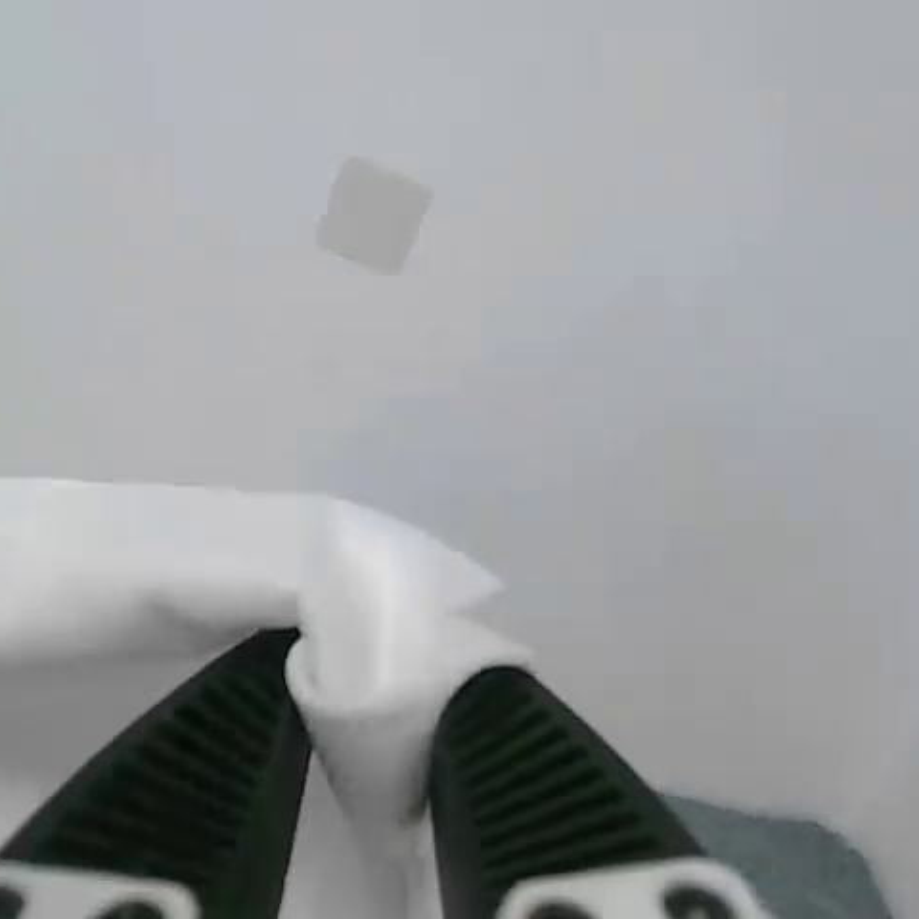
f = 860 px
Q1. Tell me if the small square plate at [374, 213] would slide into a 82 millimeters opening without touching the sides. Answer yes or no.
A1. yes

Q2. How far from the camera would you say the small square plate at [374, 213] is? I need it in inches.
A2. 21.1 inches

